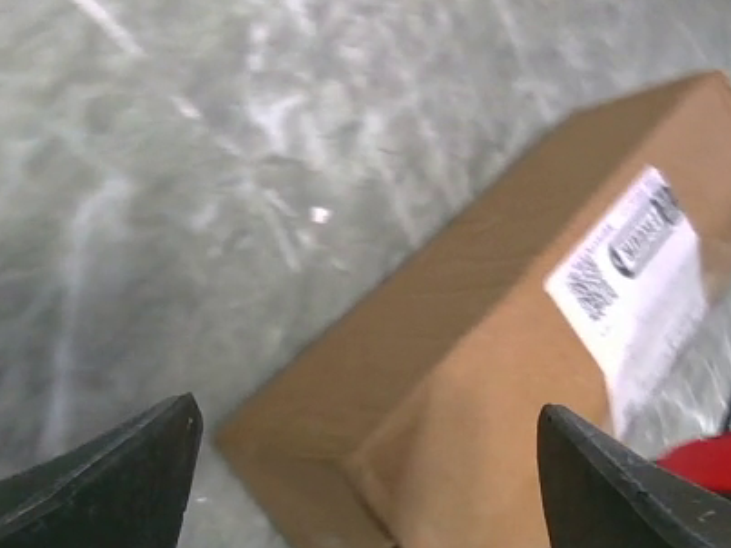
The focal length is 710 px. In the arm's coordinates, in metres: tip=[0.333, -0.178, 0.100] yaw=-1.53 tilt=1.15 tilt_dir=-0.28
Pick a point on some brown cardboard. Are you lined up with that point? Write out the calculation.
Brown cardboard: at (385, 452)
Where the gripper would land, going straight down: (228, 428)
Error right in the image ≈ 0.015 m
Error up in the image ≈ -0.007 m
Image right, in the arm's axes = (cos(yaw), sin(yaw)) = (cos(-1.53), sin(-1.53)) = (0.041, -0.999)
Image up, in the arm's axes = (-sin(yaw), cos(yaw)) = (0.999, 0.041)
Move = error right × image right + error up × image up = 0.015 × (0.041, -0.999) + (-0.007) × (0.999, 0.041) = (-0.006, -0.015) m
Goal = tip + move = (0.333, -0.178) + (-0.006, -0.015) = (0.327, -0.193) m
Length of the move = √((-0.006)² + (-0.015)²) = 0.016 m
Lined up (within 0.02 m)? 0.016 < 0.02, so yes
